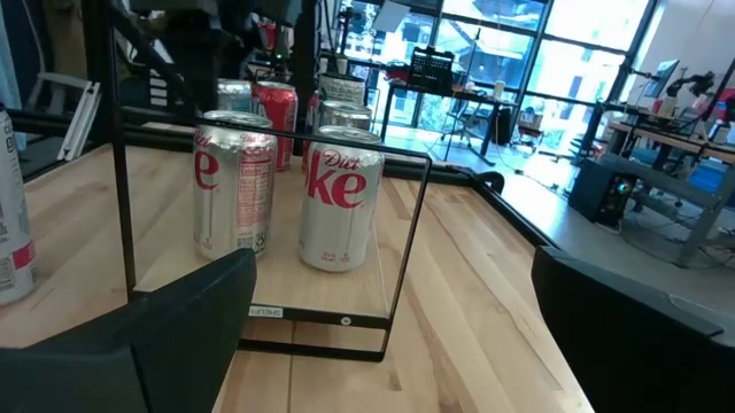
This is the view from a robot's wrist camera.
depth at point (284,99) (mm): 525
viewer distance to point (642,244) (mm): 3485
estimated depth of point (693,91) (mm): 3484
